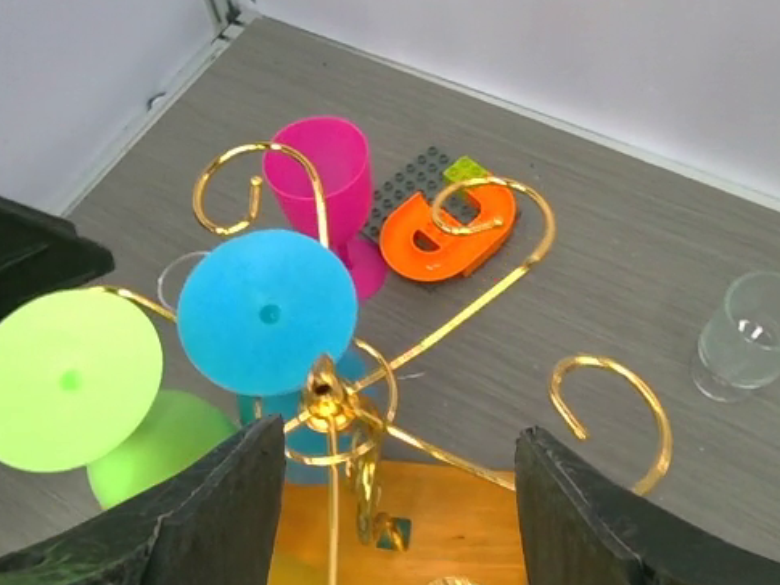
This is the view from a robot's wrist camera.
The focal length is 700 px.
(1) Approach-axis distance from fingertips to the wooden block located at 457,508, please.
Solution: 7.1 inches ahead.
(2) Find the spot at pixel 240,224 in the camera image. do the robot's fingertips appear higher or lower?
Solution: In the camera image, the robot's fingertips appear lower than the spot at pixel 240,224.
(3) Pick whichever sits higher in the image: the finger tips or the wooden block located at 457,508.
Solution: In the image, the finger tips appear higher than the wooden block located at 457,508.
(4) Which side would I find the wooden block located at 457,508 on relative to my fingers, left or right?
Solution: Hmm, right.
